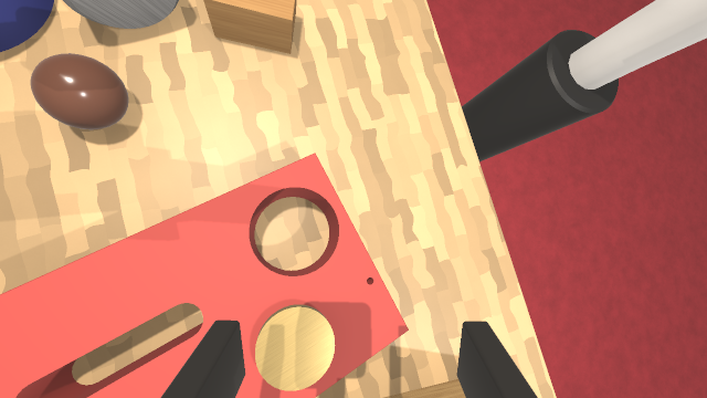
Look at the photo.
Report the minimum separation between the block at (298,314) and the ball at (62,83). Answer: approx. 73 mm
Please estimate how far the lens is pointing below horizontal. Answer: approx. 73°
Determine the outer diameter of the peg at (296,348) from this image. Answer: approx. 43 mm
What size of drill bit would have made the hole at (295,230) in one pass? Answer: approx. 54 mm
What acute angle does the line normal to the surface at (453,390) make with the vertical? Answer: approx. 90°
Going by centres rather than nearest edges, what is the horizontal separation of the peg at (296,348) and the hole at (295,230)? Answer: approx. 65 mm
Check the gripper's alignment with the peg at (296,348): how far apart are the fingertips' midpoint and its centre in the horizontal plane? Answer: approx. 29 mm
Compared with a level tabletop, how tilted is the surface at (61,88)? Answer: approx. 23°
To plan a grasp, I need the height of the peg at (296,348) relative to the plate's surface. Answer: approx. 7 mm
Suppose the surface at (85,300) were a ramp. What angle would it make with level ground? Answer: approx. 0°
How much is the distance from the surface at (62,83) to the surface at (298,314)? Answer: approx. 178 mm
